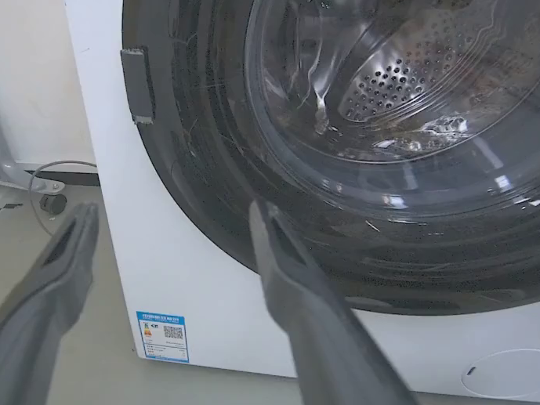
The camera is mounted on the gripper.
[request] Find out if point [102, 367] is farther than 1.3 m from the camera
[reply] No.
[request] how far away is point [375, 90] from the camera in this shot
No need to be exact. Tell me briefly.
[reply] Point [375, 90] lies at roughly 0.38 m from the camera.
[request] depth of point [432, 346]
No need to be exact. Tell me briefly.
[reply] The estimated depth of point [432, 346] from the camera is 0.52 m.
